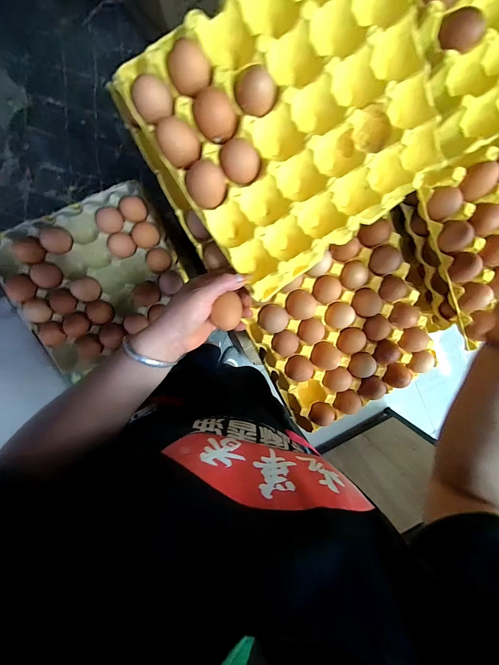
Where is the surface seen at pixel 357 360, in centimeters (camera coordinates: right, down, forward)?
(19.0, 5.0, 46.5)

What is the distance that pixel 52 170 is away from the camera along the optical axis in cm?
120.5

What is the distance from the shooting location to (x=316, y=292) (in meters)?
0.420

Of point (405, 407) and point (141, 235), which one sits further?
point (405, 407)

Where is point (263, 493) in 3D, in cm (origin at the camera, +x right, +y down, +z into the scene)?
(1.1, 12.9, 21.1)

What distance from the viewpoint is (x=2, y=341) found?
50.30 inches

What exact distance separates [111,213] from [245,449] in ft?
1.484

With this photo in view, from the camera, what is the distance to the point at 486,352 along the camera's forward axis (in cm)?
30.4

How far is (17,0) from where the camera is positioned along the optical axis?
1.224m

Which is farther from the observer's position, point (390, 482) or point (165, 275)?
point (390, 482)

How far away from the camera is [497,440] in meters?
0.296

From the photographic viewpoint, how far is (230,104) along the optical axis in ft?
0.941

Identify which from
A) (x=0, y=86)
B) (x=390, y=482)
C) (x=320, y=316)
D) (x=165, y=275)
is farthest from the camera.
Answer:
(x=0, y=86)

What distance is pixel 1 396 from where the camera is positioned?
4.320 feet

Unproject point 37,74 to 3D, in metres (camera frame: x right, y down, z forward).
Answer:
(-0.979, -1.192, 1.220)

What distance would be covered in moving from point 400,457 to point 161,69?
4.587 ft

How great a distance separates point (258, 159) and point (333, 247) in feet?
0.578

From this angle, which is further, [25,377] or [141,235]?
[25,377]

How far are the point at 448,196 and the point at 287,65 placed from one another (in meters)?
0.259

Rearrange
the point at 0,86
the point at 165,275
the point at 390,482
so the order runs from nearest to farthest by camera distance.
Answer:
1. the point at 165,275
2. the point at 390,482
3. the point at 0,86

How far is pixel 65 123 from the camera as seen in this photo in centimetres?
120.9

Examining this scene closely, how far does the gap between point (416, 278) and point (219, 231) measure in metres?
0.385

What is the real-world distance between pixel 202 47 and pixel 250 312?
28.5 cm
